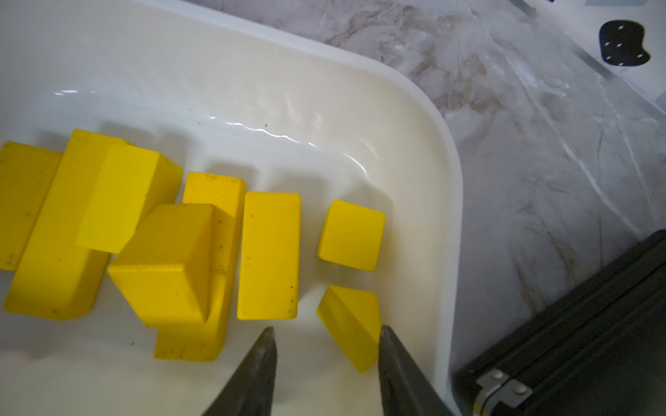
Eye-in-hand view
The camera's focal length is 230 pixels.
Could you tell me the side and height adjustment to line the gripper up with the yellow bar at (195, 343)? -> 66 millimetres left, 20 millimetres down
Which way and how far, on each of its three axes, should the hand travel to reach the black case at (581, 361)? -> 123 millimetres right, 26 millimetres down, 9 millimetres forward
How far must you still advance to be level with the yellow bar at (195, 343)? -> 12 millimetres
